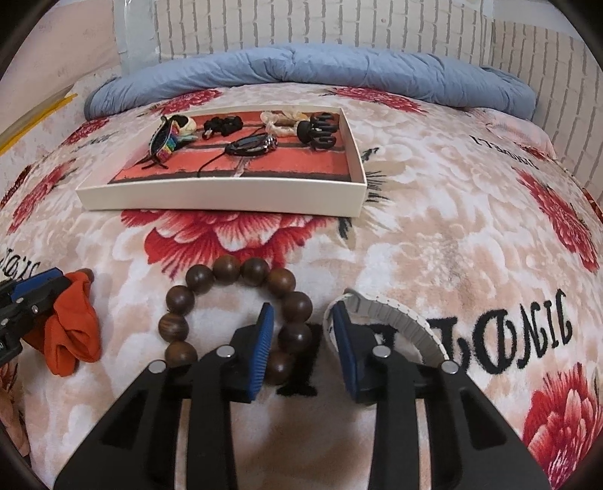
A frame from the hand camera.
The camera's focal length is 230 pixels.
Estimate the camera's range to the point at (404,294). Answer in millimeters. Around 146 millimeters
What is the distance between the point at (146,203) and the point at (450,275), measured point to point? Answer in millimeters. Around 278 millimeters
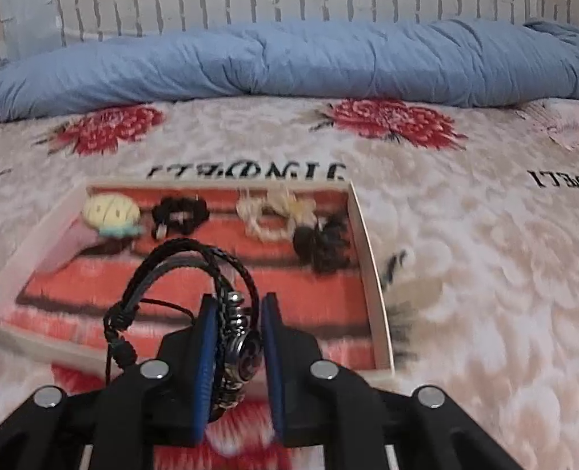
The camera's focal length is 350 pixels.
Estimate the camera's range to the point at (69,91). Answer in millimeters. Around 695 millimeters
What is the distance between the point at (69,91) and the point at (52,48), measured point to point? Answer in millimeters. Around 574 millimeters
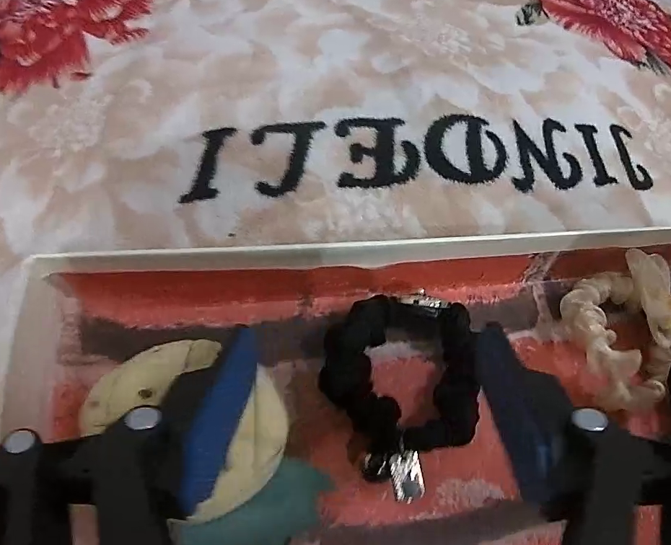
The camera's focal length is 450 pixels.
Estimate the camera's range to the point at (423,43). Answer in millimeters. Around 271 millimeters
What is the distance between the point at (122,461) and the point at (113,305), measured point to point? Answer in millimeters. Around 110 millimeters
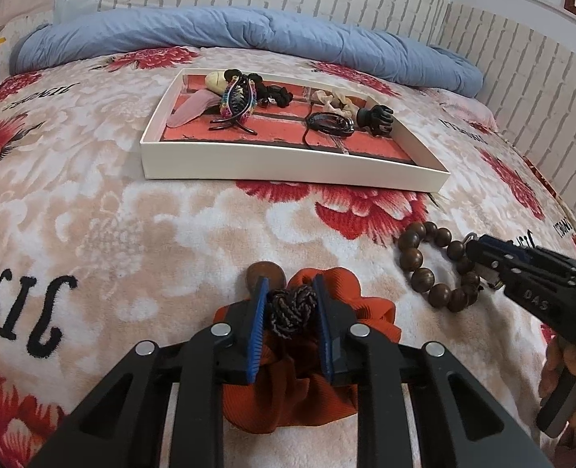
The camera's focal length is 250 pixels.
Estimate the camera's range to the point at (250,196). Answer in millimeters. Around 196 millimeters
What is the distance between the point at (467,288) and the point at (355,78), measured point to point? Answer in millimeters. Around 654 millimeters
